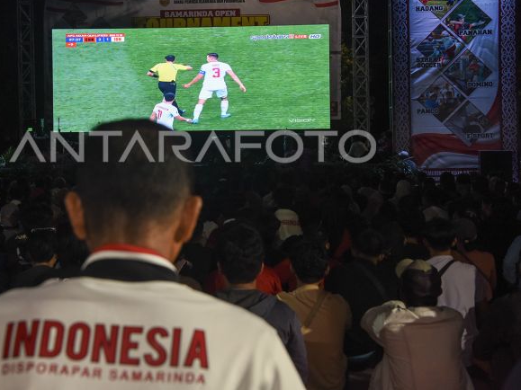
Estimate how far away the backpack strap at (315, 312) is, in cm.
351.6
